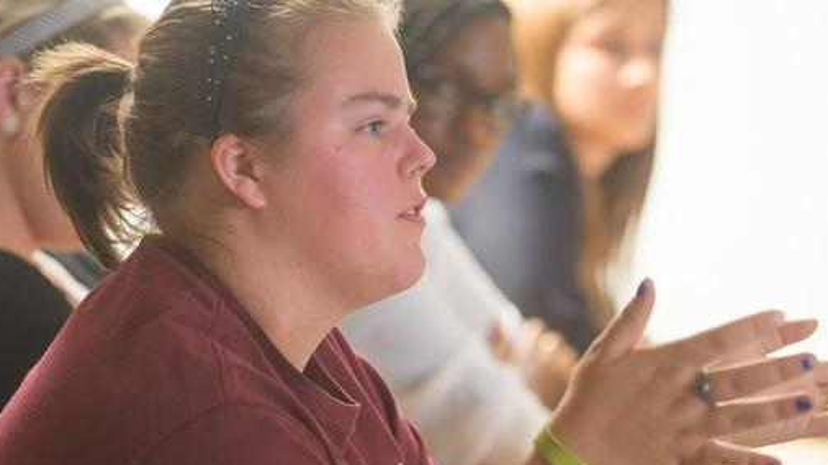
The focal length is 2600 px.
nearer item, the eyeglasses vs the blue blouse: the eyeglasses
